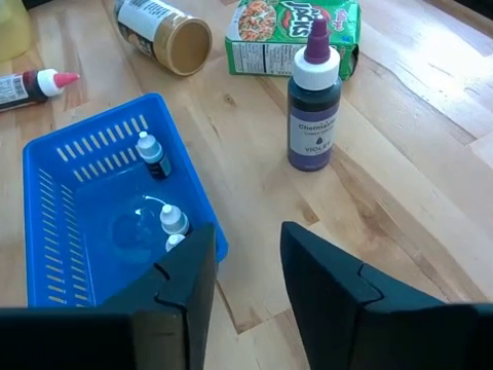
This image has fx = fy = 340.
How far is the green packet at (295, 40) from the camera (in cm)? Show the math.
True size: about 12.2 cm
Edge pixels: (225, 40), (359, 40)
Size in the image = 359 - 225 = 134 px
Depth = focal length * true size / size in the image = 340 * 12.2 / 134 = 31.0 cm
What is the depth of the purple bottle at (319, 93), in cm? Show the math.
True size: about 3.2 cm
Edge pixels: (289, 91), (340, 95)
Size in the image = sqrt((340 - 289)^2 + (95 - 91)^2) = 51 px
Depth = focal length * true size / size in the image = 340 * 3.2 / 51 = 21.3 cm
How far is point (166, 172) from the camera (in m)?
0.279
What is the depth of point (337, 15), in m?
0.314
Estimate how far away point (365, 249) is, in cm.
22.7
